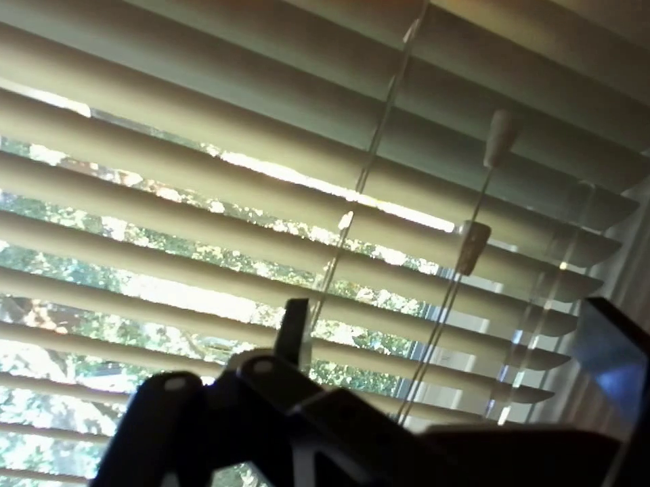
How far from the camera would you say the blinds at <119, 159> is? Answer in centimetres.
18.5 centimetres
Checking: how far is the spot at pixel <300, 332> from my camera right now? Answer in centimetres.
13.3 centimetres
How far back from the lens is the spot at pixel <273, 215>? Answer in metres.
0.202 metres
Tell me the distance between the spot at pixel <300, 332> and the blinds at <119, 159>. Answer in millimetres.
101 millimetres
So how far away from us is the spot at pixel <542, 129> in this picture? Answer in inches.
8.3 inches
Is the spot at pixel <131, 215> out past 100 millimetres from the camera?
yes
